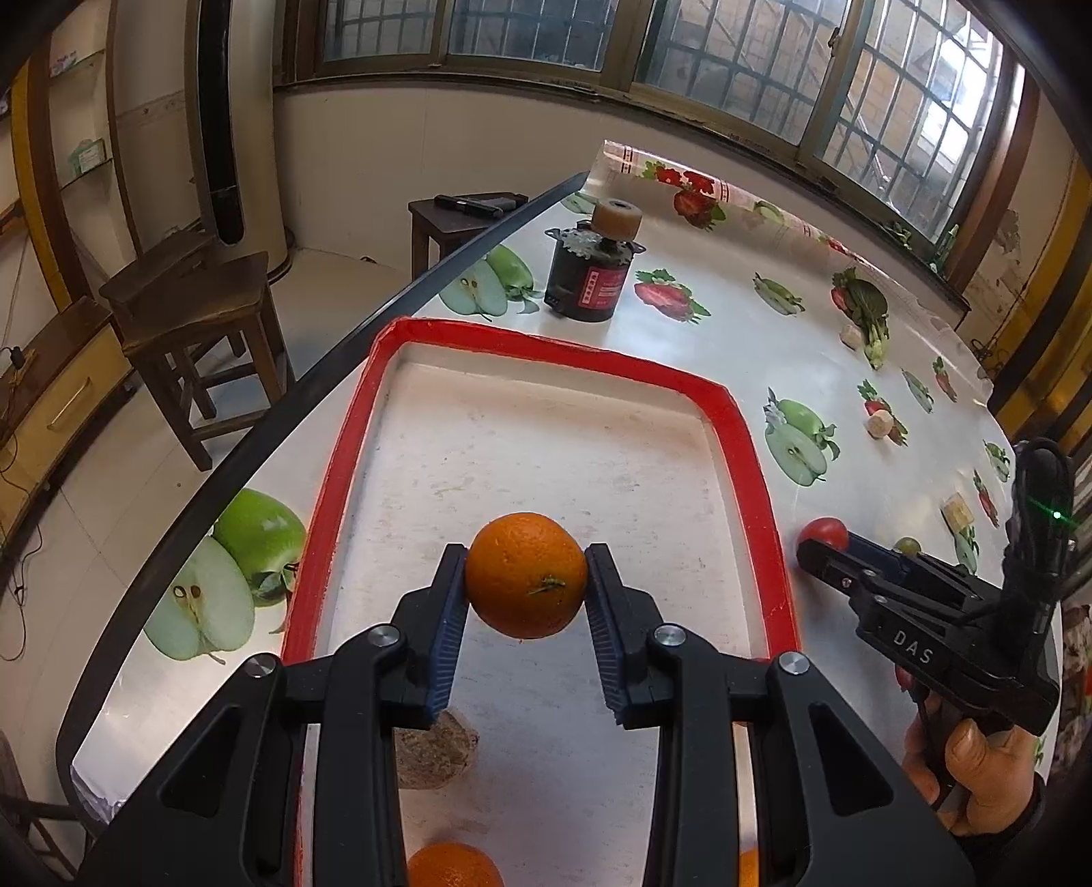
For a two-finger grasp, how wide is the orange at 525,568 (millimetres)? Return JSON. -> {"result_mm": 31}
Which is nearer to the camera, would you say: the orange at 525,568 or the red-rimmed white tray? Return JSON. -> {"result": "orange"}
